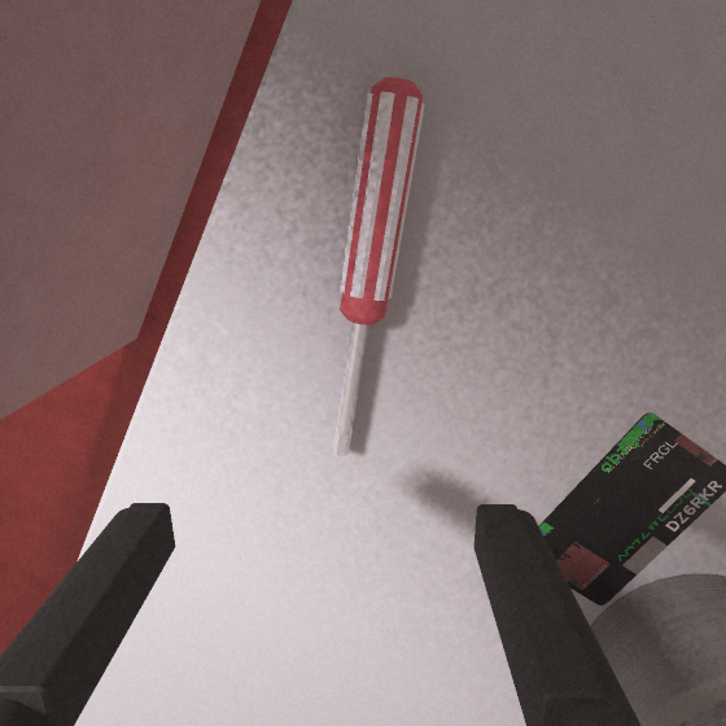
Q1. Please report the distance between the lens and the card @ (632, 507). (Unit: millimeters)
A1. 215

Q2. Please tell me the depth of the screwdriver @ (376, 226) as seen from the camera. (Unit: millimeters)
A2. 163

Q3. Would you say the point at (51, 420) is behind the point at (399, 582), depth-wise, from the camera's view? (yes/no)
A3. yes

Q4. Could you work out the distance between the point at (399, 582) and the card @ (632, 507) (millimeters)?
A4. 109

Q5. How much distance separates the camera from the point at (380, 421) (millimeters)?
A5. 205

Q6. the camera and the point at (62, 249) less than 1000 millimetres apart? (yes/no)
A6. yes

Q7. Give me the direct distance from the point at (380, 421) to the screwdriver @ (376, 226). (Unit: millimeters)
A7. 81

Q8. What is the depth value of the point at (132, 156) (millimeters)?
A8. 748

